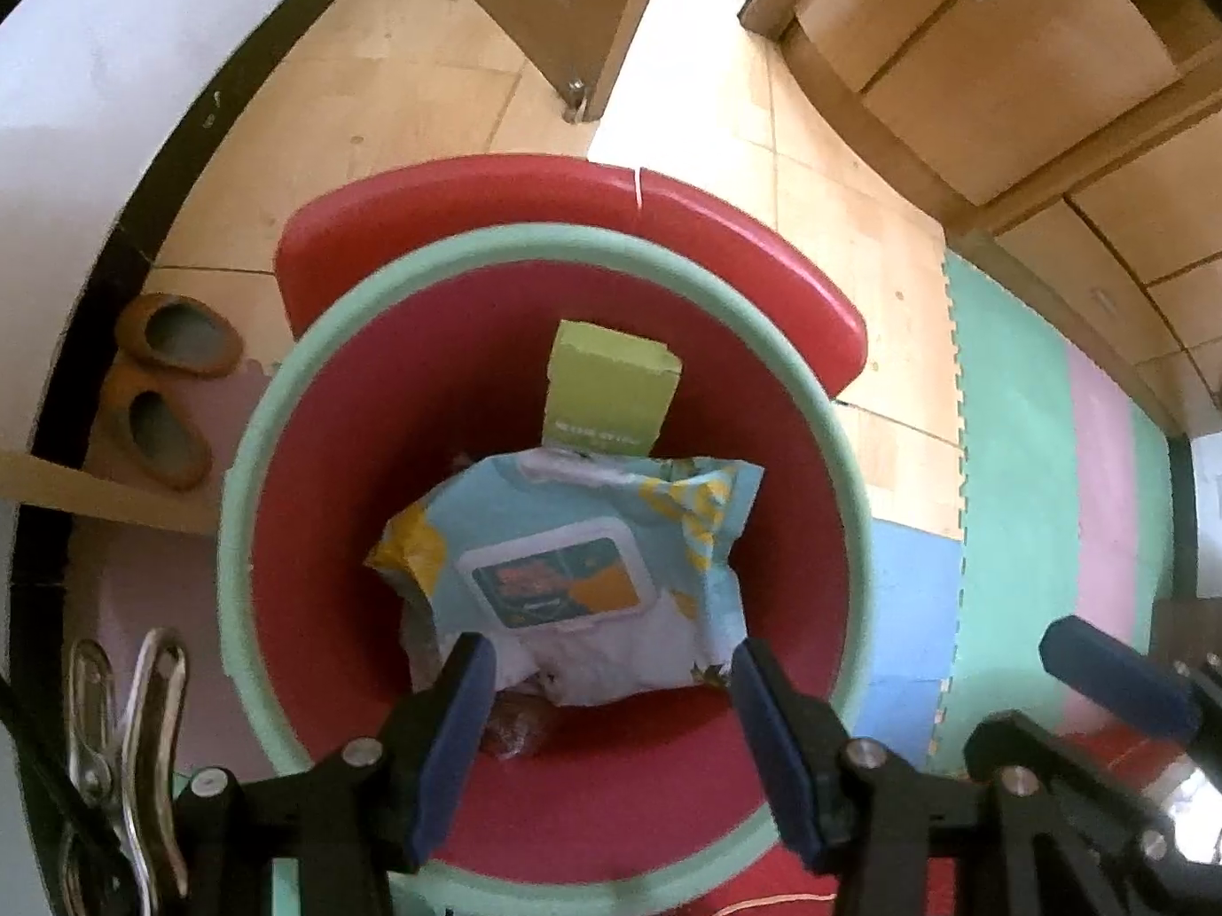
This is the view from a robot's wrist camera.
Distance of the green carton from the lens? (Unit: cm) Around 22.6 centimetres
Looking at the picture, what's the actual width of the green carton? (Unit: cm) Around 5.3 centimetres
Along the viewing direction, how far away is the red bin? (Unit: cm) Around 22.4 centimetres
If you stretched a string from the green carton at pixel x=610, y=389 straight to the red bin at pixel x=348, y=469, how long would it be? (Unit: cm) Around 12.2 centimetres
